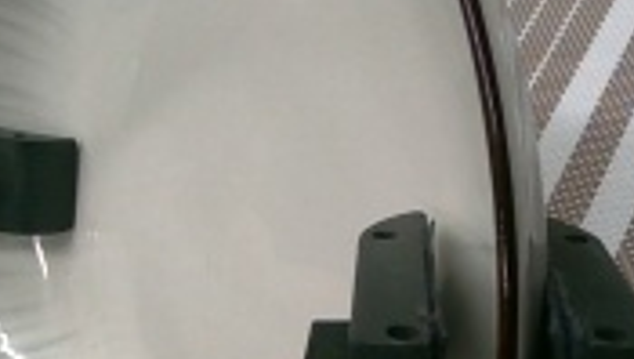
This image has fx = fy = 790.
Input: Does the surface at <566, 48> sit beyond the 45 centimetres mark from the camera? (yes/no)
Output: no
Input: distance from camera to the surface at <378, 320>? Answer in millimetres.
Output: 78 millimetres
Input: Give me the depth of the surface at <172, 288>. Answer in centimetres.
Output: 18.2 centimetres
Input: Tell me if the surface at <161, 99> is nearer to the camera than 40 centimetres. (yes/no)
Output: yes
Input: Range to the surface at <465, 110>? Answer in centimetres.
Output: 10.0 centimetres
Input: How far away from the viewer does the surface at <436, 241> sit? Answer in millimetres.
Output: 108 millimetres
